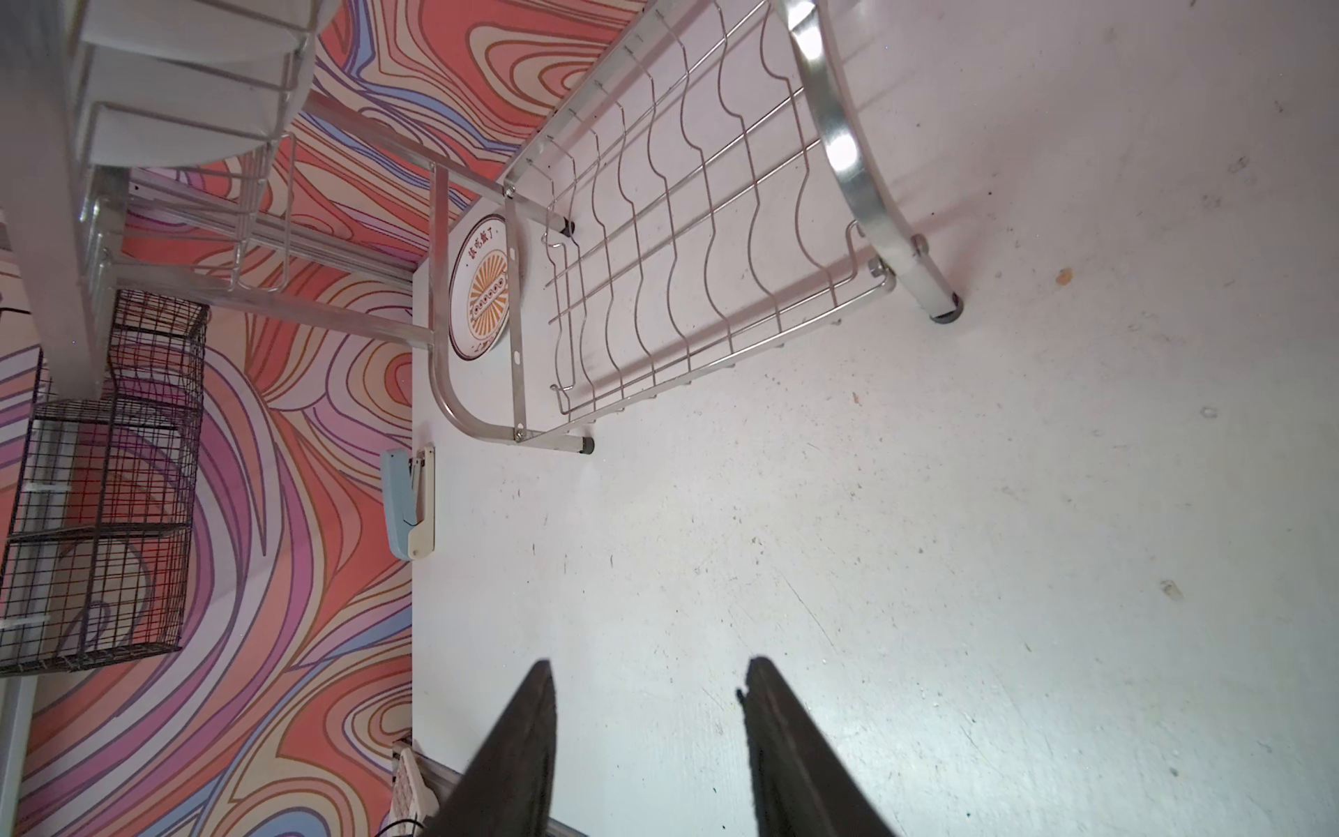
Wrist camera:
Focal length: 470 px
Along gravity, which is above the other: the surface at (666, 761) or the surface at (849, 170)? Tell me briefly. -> It's the surface at (849, 170).
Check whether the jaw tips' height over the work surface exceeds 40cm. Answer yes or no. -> no
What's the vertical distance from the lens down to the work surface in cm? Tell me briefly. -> It's 30.0cm up.
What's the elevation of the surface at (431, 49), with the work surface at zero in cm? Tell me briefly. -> Its height is 12.0cm.
